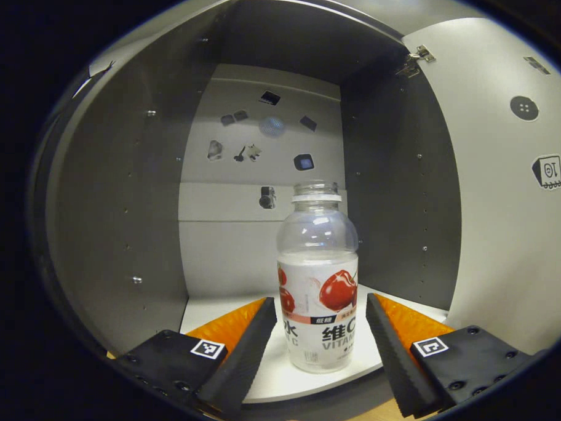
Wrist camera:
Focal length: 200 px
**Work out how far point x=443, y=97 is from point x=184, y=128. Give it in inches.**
16.9 inches.

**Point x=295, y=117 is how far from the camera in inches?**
16.2 inches.

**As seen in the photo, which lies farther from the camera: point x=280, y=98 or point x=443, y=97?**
Point x=280, y=98.

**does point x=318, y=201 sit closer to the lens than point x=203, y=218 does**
Yes.

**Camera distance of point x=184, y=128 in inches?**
11.8 inches.

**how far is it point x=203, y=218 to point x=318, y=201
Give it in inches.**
10.0 inches.

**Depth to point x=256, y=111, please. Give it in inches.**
15.3 inches.

